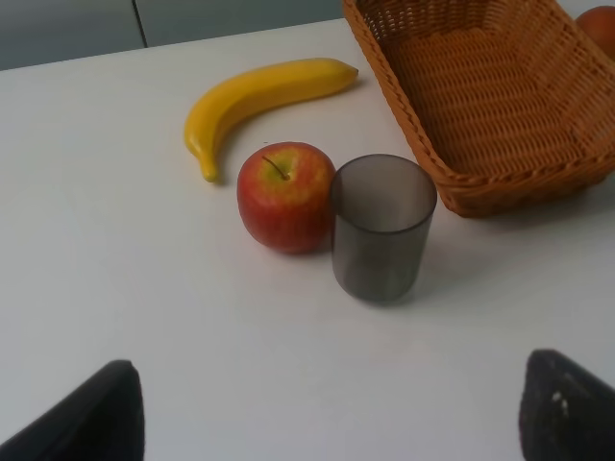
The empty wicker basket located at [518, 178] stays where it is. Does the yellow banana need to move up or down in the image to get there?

down

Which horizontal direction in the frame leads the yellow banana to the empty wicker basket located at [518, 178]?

right

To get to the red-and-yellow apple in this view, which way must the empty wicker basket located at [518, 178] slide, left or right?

left

